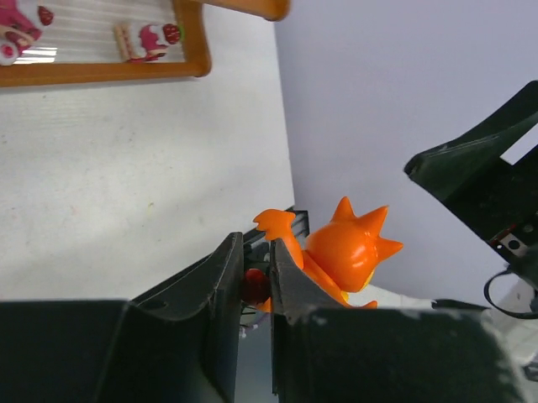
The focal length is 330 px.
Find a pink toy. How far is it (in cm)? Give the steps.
Pixel: (143, 42)
Opposite edges: (118, 42), (177, 42)
Size in the image = 177 - 118 = 59 px
Actual size ≈ 7.0 cm
Distance = focal length · actual size / size in the image = 330 · 7.0 / 59 = 39.2 cm
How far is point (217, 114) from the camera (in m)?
0.546
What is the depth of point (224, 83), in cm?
56.4
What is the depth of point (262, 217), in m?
0.165
